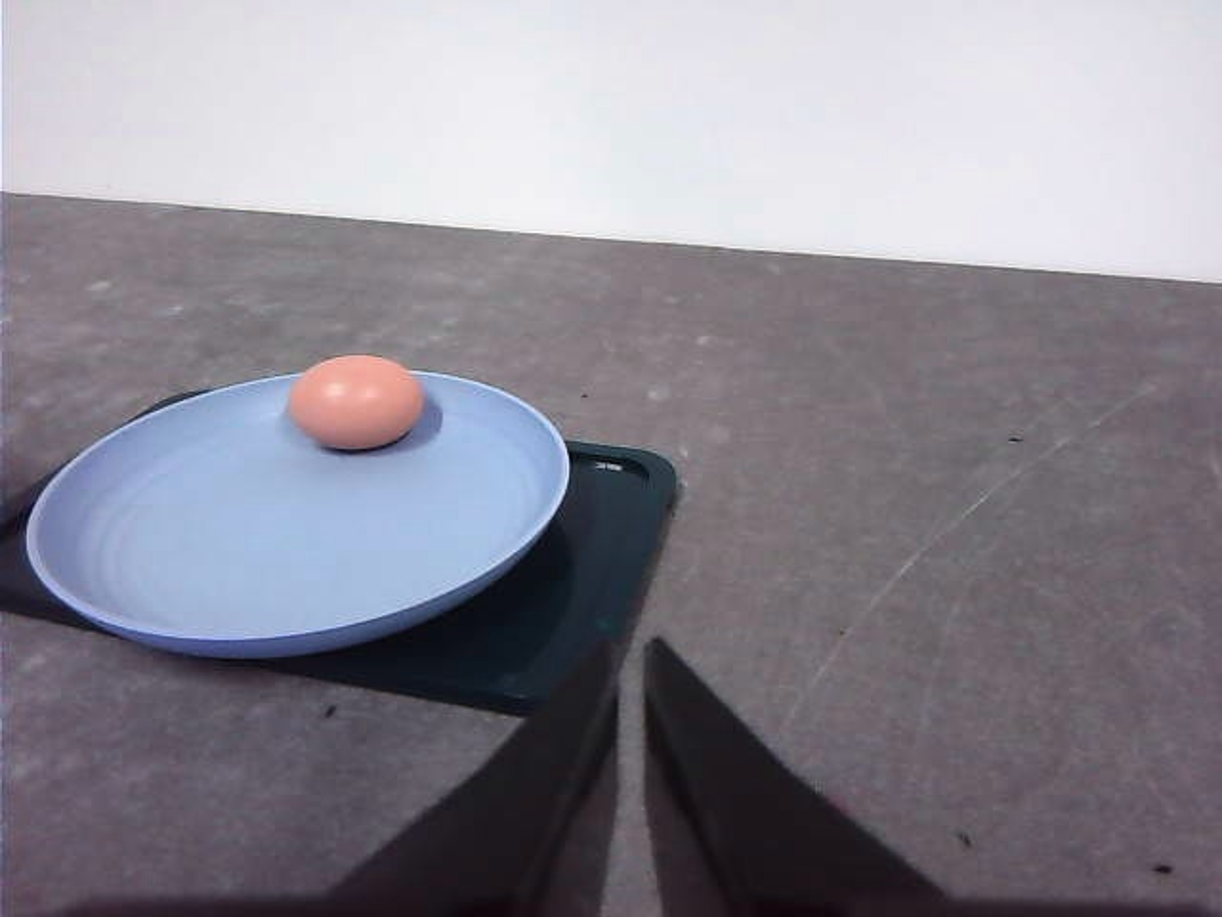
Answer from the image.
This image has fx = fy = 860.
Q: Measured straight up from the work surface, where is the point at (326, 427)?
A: About 2.8cm.
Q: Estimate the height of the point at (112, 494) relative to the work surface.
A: About 1.8cm.
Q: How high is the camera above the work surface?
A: About 21.6cm.
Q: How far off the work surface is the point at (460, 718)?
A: About 0.0cm.
